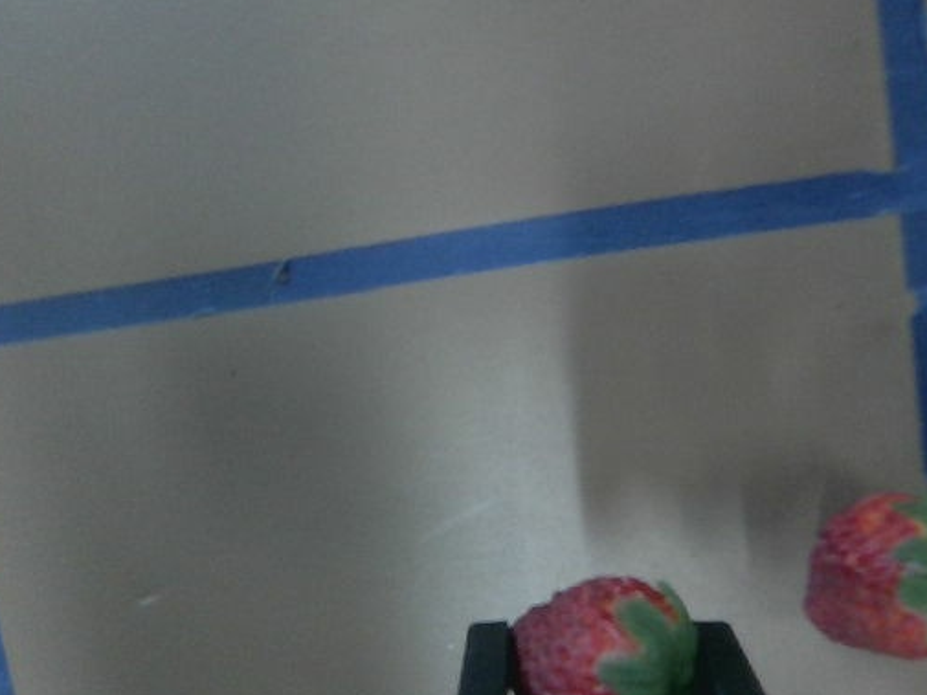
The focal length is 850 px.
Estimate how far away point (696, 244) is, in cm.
17.8
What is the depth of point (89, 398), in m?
0.205
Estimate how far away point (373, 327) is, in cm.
19.1
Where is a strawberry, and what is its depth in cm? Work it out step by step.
Location: (902, 585)
Opposite edges: (897, 655), (905, 495)
Size in the image = sqrt((905 - 897)^2 + (655 - 495)^2) = 160 px
Real size ≈ 2.9 cm
Distance from the camera = focal length * real size / size in the image = 850 * 2.9 / 160 = 15.4 cm
